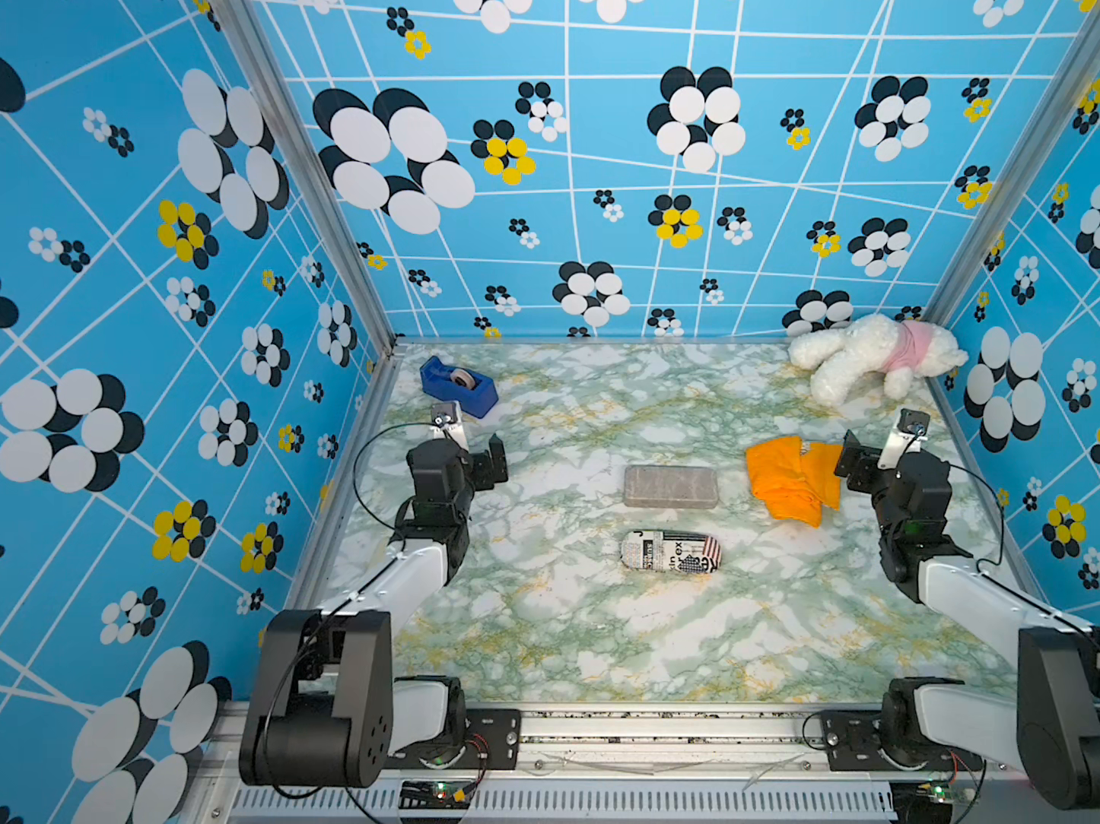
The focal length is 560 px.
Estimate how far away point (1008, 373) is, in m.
1.00
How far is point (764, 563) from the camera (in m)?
0.92
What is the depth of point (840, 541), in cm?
93.9
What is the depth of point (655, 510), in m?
0.97
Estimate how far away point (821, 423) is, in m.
1.08
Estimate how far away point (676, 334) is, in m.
1.26
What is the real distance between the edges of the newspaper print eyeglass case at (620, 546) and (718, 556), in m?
0.16
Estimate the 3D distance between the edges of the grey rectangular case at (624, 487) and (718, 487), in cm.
16.3
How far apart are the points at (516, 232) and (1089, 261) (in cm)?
93.2
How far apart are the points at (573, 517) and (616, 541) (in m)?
0.09
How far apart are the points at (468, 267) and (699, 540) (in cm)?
69.6
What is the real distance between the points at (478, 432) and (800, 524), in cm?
61.2
